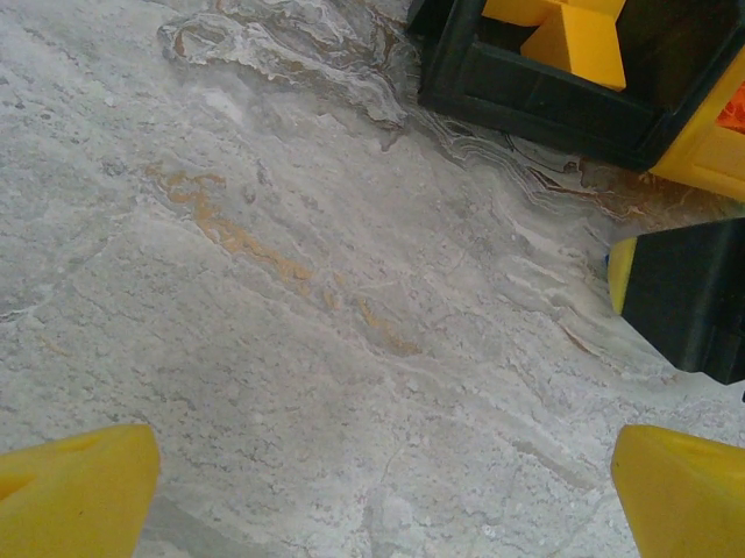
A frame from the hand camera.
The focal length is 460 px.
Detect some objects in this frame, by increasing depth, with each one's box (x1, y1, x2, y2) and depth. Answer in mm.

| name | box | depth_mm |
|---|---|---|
| black plastic object | [622, 217, 745, 385] | 171 |
| yellow block | [608, 237, 637, 315] | 199 |
| black plastic object | [409, 0, 745, 171] | 202 |
| yellow block | [520, 5, 626, 91] | 207 |
| yellow block | [651, 50, 745, 201] | 212 |

